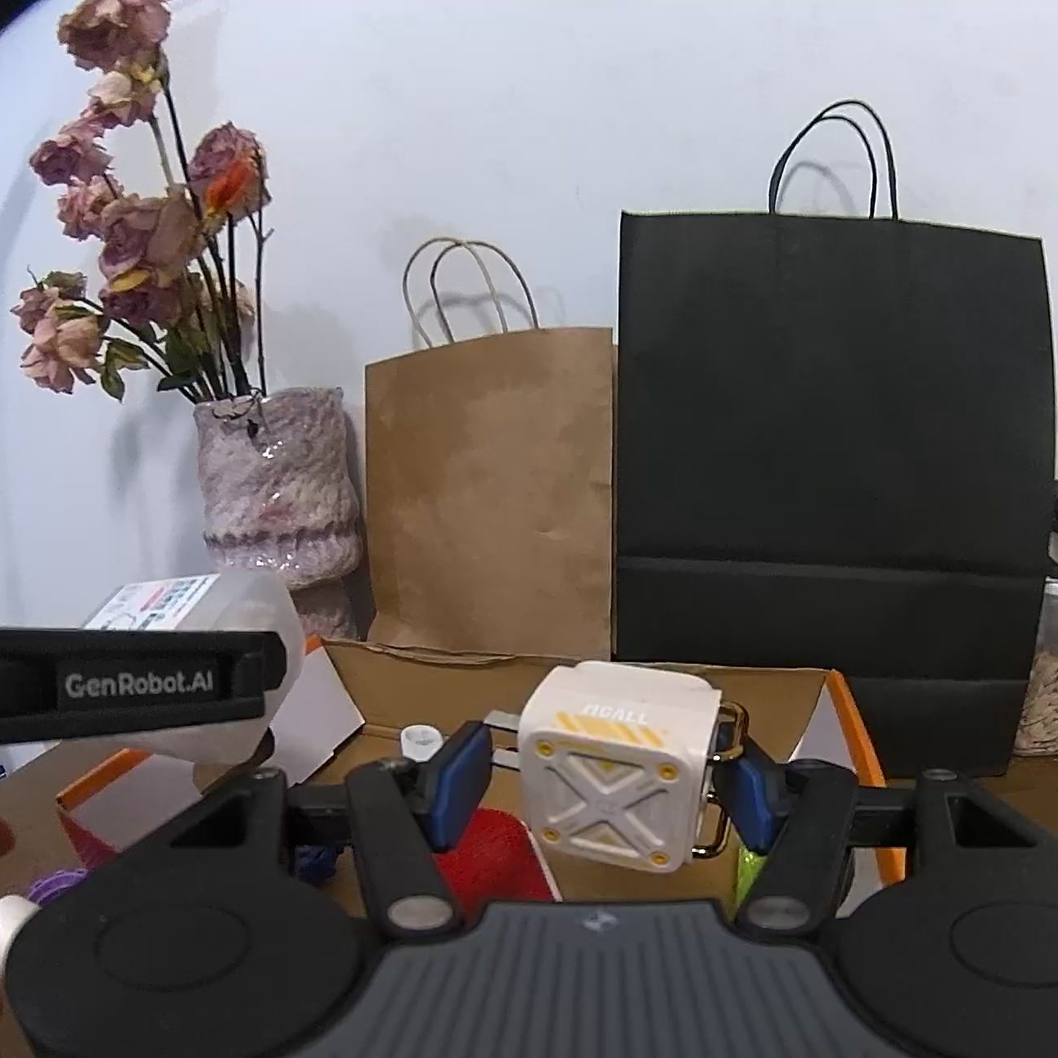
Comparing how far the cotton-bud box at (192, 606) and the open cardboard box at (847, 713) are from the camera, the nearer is the cotton-bud box.
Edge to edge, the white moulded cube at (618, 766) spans 1.5in.
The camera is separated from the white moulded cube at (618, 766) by 4.7in.
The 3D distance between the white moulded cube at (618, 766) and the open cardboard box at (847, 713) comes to 7.5in.
